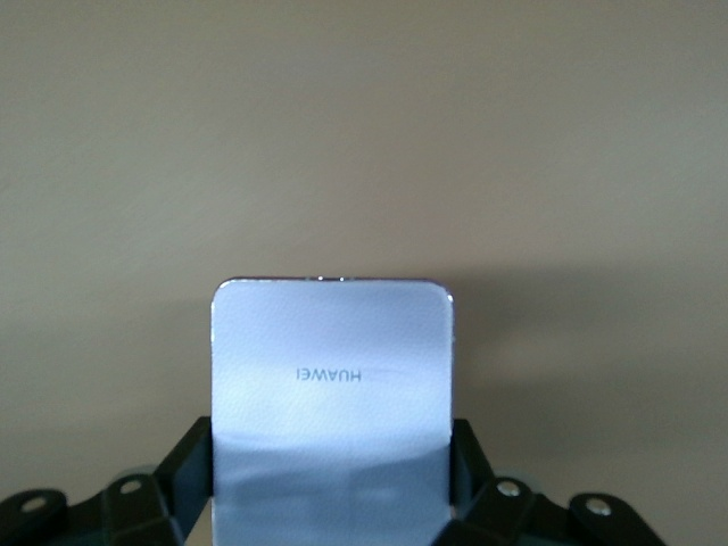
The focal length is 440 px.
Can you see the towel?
Nope.
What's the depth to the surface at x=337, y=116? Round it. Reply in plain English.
Estimated at 20 centimeters.
